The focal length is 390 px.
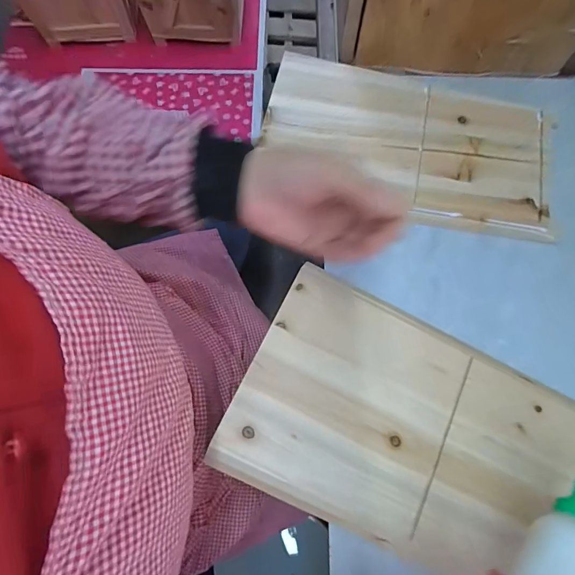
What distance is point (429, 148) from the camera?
1.581ft

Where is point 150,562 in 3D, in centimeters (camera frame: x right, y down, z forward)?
(-7.1, 14.2, 20.0)

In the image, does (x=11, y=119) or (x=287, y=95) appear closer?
(x=11, y=119)

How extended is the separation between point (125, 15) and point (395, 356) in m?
0.94

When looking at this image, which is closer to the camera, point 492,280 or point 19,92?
point 19,92

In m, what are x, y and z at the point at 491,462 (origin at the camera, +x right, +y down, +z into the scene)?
(0.196, 0.168, 0.371)

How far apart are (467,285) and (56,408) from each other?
16.62 inches

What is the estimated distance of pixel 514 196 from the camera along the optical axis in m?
0.46

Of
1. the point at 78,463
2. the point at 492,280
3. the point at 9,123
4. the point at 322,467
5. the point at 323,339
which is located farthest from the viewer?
the point at 492,280

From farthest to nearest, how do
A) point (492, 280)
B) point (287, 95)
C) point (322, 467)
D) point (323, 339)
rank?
point (287, 95) → point (492, 280) → point (323, 339) → point (322, 467)

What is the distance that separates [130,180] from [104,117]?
0.166 feet

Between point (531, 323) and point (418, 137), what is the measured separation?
258 millimetres

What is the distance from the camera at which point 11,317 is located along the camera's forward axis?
168 mm

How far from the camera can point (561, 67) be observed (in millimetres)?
539

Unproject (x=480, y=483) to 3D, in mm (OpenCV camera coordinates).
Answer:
(182, 185, 366)

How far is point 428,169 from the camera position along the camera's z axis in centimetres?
47.4

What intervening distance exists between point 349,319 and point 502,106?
0.36 metres

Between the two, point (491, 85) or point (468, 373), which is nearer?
point (468, 373)

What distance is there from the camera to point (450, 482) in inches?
14.40

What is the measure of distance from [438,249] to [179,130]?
322mm

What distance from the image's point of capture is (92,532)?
168 millimetres

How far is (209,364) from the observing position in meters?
0.47

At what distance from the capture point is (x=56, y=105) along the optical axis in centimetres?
28.0
